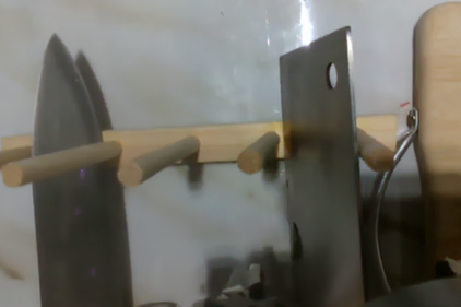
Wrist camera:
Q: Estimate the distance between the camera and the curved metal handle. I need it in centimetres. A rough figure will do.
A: 27 centimetres
